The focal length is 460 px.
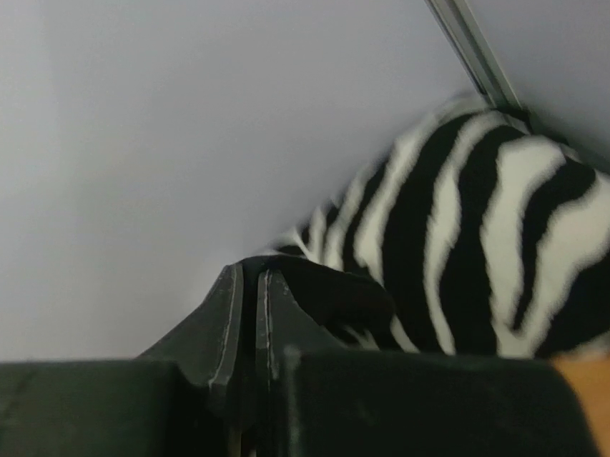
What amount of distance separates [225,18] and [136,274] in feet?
1.277

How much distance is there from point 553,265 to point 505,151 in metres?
0.137

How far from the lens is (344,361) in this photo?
0.111 ft

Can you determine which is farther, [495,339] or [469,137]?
[469,137]

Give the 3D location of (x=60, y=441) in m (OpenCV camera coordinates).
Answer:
(-0.016, 0.014, 0.029)

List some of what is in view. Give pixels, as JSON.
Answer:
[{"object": "cloth", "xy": [340, 293]}]

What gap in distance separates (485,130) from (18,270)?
64.6 cm

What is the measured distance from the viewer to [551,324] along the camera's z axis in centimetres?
47.8

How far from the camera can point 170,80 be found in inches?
21.57

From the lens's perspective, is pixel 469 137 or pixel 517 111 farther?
pixel 517 111

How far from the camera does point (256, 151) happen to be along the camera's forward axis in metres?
0.638

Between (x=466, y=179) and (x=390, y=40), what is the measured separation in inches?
8.62

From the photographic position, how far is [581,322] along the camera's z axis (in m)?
0.477

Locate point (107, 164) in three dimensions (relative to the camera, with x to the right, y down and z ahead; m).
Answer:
(-0.259, -0.084, 0.577)

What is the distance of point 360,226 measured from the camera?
0.577 metres

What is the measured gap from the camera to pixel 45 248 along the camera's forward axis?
609 mm

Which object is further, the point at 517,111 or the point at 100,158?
the point at 517,111

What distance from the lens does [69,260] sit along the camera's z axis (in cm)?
63.1
